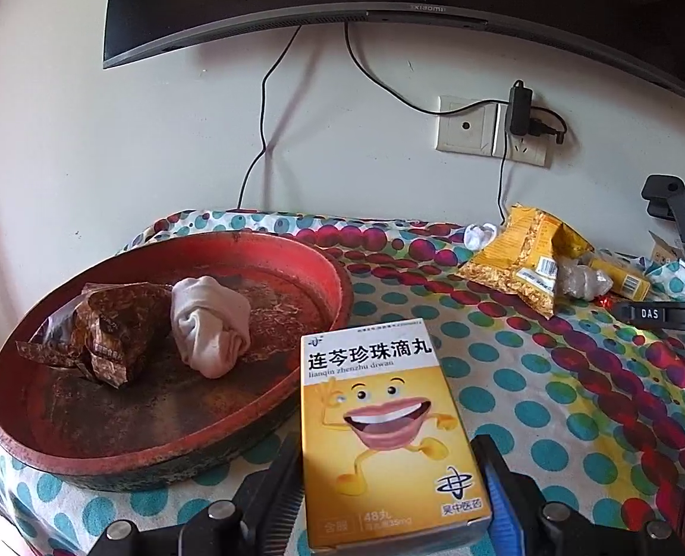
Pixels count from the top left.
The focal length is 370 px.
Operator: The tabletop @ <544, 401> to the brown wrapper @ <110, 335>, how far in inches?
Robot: Around 11.7 in.
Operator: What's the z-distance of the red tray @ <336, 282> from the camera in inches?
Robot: Around 11.8 in.
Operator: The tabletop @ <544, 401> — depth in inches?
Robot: Around 8.3 in.
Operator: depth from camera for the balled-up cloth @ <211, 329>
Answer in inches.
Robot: Around 9.0 in.
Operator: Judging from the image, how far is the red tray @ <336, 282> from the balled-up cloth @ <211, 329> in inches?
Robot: Around 4.4 in.
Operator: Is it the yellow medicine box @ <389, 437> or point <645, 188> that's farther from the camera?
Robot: Point <645, 188>.
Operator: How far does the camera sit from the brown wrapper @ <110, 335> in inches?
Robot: Around 8.1 in.
